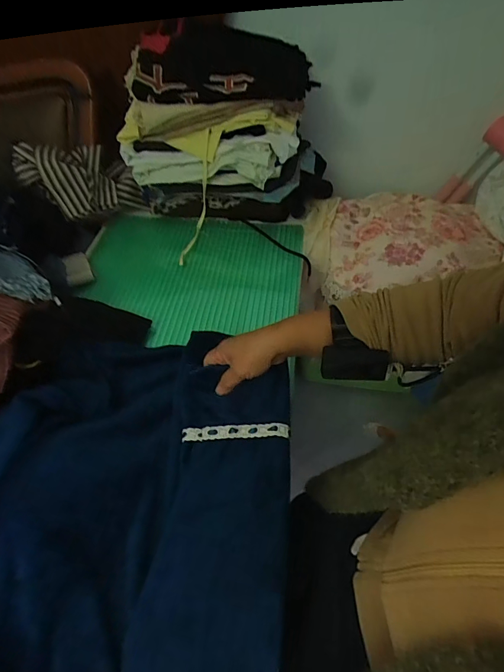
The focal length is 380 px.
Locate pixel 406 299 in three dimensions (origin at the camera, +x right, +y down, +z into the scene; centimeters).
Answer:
(16.6, -4.0, 40.7)

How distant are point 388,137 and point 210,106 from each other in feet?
1.445

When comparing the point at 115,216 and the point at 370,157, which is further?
the point at 370,157

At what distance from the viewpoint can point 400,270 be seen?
2.367 feet

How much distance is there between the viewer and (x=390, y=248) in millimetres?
731

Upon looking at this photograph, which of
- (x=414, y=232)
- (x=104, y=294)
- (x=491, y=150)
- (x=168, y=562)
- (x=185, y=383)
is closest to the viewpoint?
(x=168, y=562)

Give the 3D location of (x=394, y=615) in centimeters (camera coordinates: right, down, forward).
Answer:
(9.6, 18.8, 25.5)

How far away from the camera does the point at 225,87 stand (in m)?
0.593

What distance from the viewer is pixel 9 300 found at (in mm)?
481

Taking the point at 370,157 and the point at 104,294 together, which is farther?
the point at 370,157

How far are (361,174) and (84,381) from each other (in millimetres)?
880

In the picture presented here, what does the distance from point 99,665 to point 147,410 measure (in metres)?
0.251

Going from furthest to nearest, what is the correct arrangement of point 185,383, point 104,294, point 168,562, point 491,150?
point 491,150, point 104,294, point 185,383, point 168,562

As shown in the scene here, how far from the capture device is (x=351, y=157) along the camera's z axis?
36.18 inches

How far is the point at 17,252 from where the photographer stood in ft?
1.821

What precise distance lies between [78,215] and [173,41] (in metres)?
0.347

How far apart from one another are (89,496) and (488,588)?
1.257 feet

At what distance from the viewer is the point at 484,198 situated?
84.4cm

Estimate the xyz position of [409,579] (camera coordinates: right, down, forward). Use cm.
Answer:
(10.4, 16.1, 25.1)

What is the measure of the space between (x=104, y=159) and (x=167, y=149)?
166 mm

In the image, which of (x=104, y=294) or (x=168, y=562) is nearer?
(x=168, y=562)

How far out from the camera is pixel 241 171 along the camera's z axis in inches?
26.50

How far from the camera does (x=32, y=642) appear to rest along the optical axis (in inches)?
13.81
